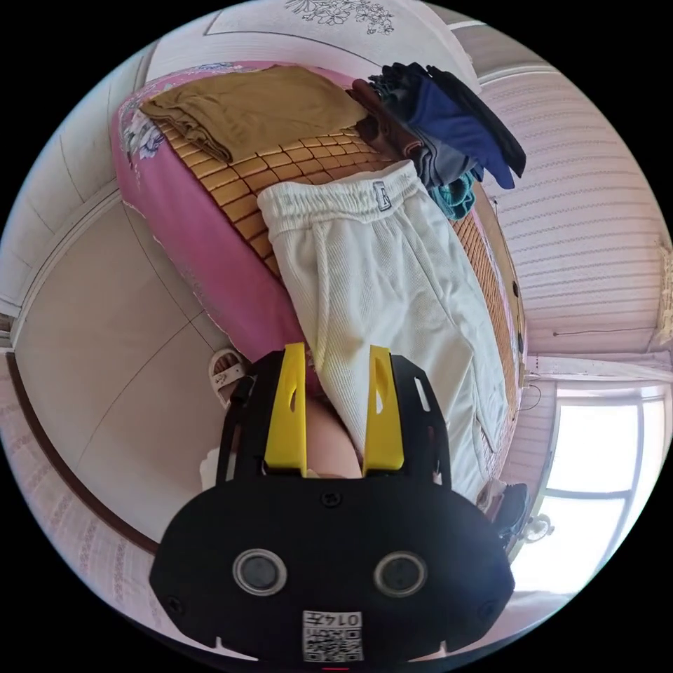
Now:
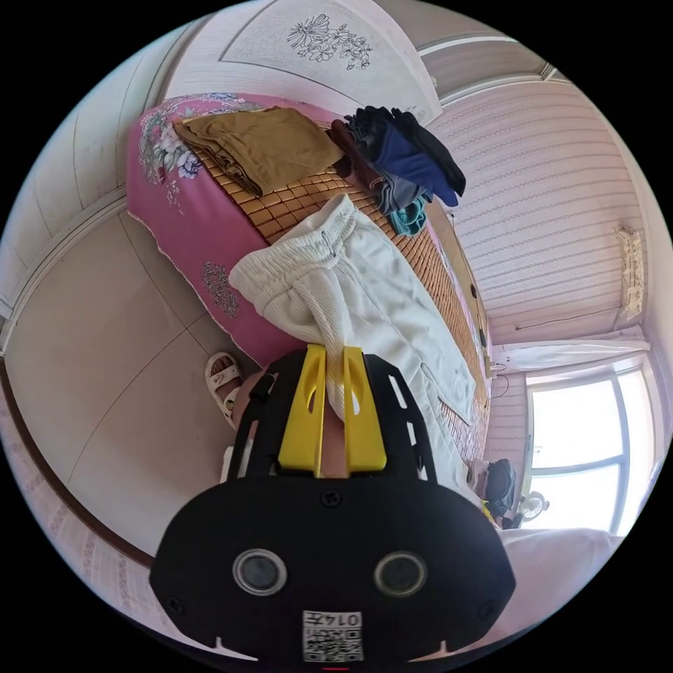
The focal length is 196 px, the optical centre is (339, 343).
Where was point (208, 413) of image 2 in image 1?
[212, 412]
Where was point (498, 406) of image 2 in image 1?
[525, 416]
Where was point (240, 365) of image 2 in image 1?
[245, 364]
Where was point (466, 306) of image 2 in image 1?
[508, 306]
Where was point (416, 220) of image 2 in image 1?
[462, 201]
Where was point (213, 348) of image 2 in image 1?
[217, 344]
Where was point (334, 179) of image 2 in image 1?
[355, 142]
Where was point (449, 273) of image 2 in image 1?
[493, 268]
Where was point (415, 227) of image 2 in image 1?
[461, 210]
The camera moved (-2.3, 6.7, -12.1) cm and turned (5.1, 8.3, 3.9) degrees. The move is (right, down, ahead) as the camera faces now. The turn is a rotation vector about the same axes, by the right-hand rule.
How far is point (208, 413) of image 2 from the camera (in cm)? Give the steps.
Match in image 1: (212, 412)
Lens distortion: too large to triangulate
Depth ≈ 62.8 cm
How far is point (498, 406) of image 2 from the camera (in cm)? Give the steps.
Match in image 1: (525, 416)
Lens distortion: too large to triangulate
Depth ≈ 189.1 cm
